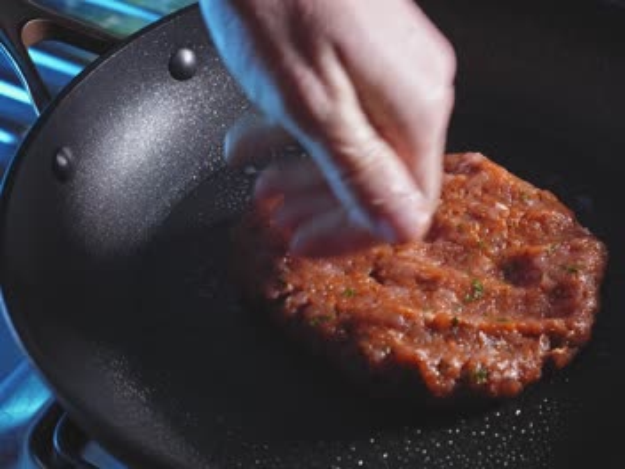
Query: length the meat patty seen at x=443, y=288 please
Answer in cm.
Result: 12.5 cm
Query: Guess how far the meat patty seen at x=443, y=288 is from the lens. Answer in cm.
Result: 46.3 cm
